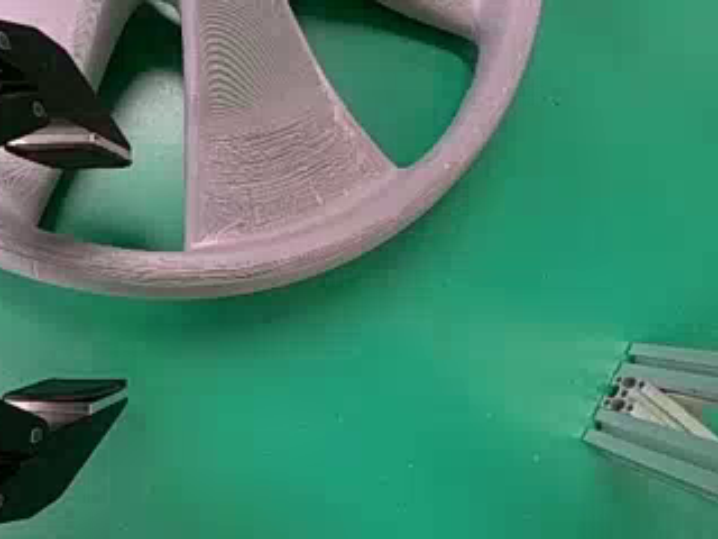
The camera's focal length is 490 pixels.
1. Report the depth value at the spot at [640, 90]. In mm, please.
283 millimetres
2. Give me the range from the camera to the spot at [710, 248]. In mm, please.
294 millimetres
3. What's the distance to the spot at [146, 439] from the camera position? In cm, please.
20.4 centimetres
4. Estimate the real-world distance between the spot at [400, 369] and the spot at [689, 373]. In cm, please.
13.8 centimetres
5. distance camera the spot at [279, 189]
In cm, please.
20.5 centimetres
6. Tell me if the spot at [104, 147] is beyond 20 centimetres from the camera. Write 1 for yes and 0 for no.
0
